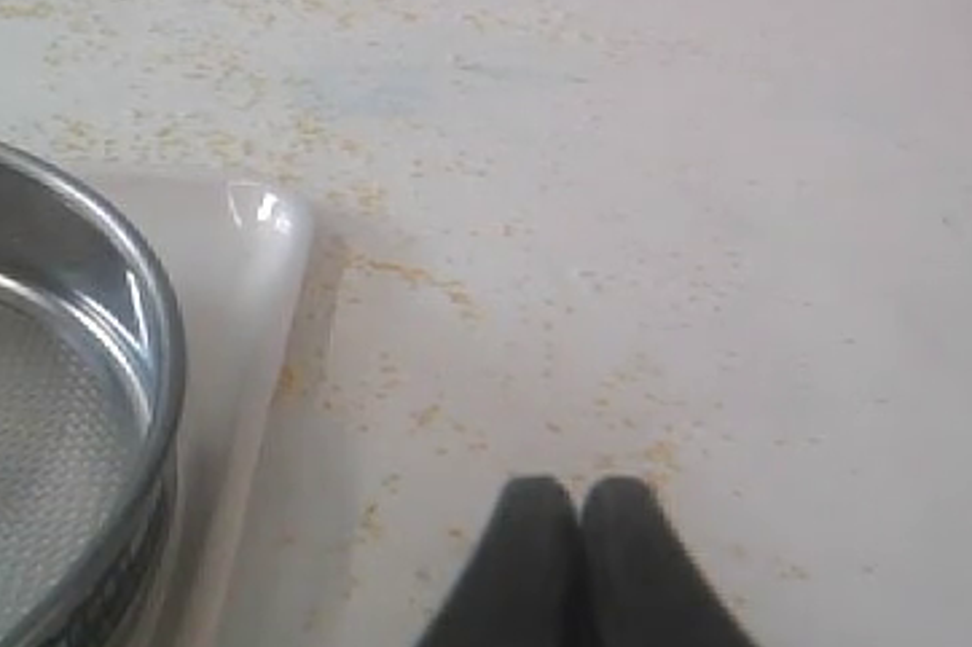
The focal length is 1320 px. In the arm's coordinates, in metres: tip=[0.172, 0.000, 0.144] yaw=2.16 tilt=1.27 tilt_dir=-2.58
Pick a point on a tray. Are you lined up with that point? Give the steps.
Tray: at (240, 344)
Spot straight below the gripper: below the image
Gap right in the image ≈ -0.070 m
Gap up in the image ≈ 0.191 m
Image right, in the arm's axes = (cos(yaw), sin(yaw)) = (cos(2.16), sin(2.16)) = (-0.556, 0.831)
Image up, in the arm's axes = (-sin(yaw), cos(yaw)) = (-0.831, -0.556)
Move = gap right × image right + gap up × image up = -0.070 × (-0.556, 0.831) + 0.191 × (-0.831, -0.556) = (-0.120, -0.164) m
Goal = tip + move = (0.172, 0.000) + (-0.120, -0.164) = (0.052, -0.164) m
Distance to move = √((-0.120)² + (-0.164)²) = 0.203 m
Lined up (within 0.02 m)? 0.203 ≥ 0.02, so no
